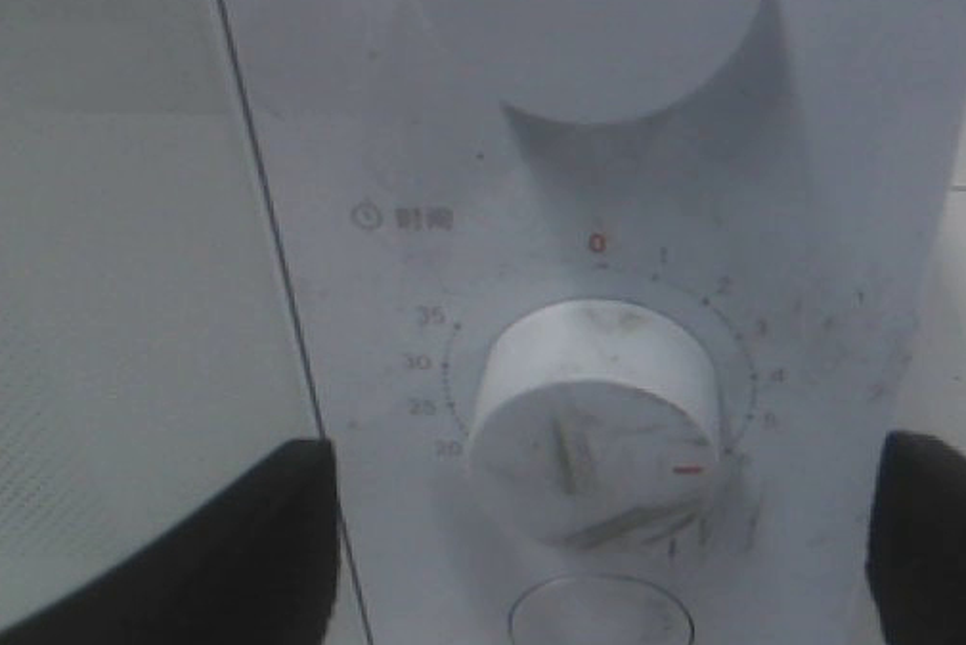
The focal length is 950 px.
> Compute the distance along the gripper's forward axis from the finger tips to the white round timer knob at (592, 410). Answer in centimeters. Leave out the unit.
1.4
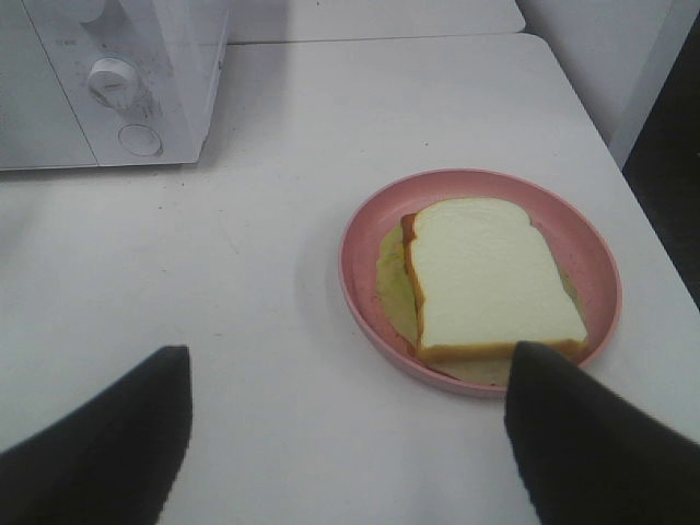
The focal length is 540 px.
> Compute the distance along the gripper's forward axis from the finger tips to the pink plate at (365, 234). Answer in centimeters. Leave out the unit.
31.9
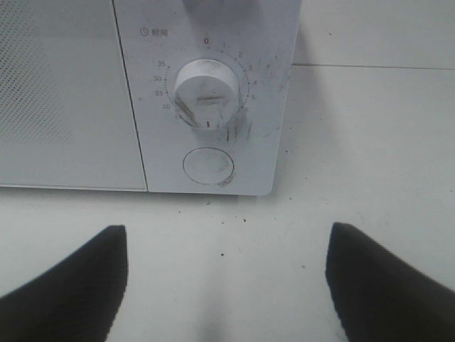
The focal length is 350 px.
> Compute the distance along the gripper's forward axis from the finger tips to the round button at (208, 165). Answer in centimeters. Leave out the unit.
12.8
